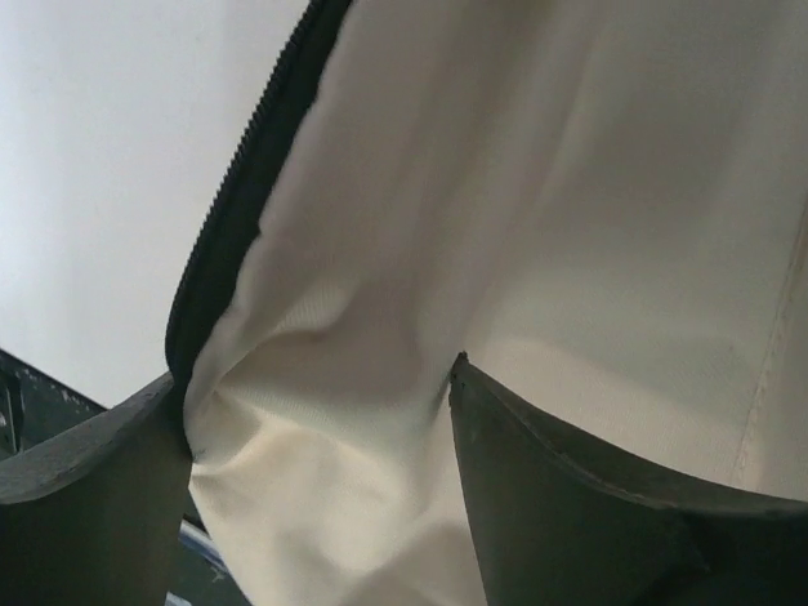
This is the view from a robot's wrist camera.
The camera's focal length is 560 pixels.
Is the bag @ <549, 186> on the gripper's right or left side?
right
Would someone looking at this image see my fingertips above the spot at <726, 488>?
yes
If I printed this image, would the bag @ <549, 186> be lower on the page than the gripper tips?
no
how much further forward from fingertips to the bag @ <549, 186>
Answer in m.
0.068
